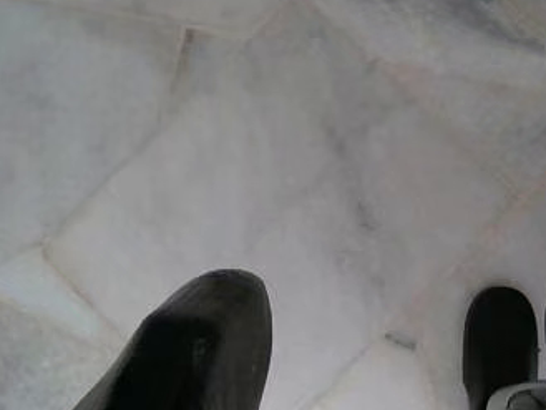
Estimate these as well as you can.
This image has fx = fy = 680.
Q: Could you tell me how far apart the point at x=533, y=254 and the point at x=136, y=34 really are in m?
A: 0.481
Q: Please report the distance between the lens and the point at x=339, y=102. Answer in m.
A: 0.709
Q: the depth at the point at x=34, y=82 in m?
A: 0.786
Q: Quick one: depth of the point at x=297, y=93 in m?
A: 0.720
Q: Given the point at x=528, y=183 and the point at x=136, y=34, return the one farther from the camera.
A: point at x=136, y=34
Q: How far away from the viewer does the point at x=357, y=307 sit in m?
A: 0.677
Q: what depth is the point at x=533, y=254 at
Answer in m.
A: 0.649
